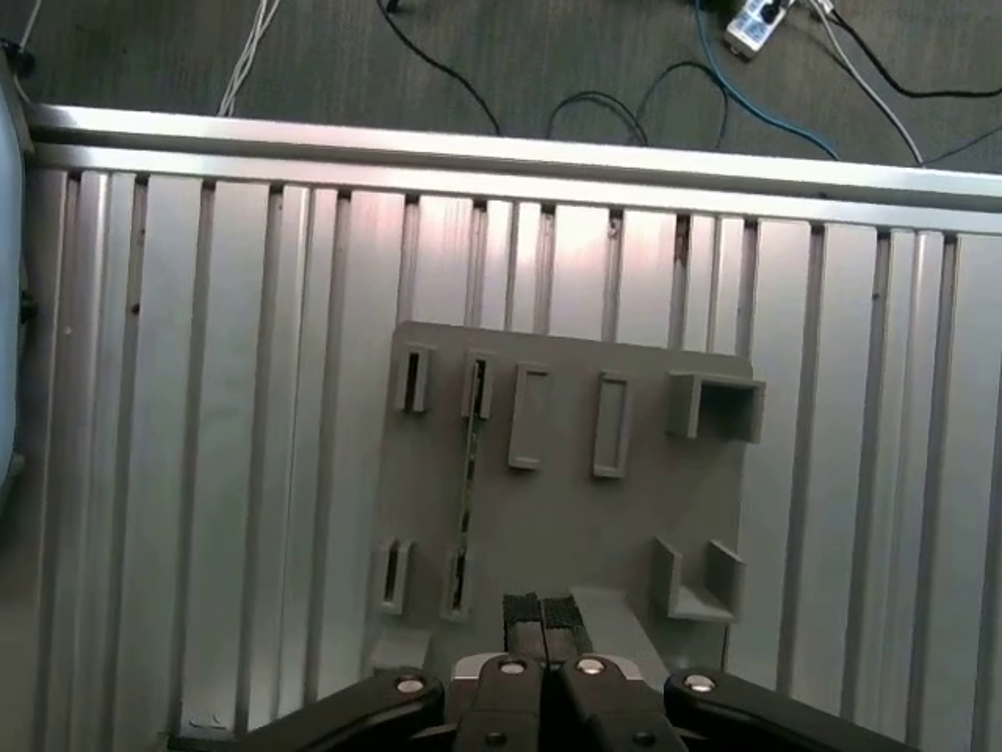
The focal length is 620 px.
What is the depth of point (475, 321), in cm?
36.1
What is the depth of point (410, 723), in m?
0.115
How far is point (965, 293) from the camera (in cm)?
36.0
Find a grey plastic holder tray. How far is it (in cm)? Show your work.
Pixel: (603, 497)
Opposite edges: (379, 494), (737, 532)
Span in pixels = √((737 − 379)² + (532 − 494)²) = 360 px
Physical span ≈ 20.6 cm
Depth = focal length × physical span / span in pixels = 620 × 20.6 / 360 = 35.5 cm
